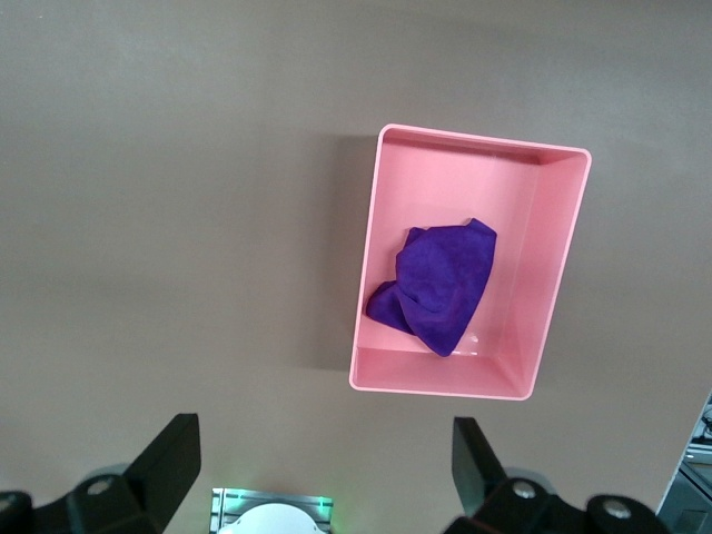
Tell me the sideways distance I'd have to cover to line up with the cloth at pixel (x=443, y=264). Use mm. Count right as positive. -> +125
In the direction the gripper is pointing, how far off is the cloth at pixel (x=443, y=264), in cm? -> 40.2
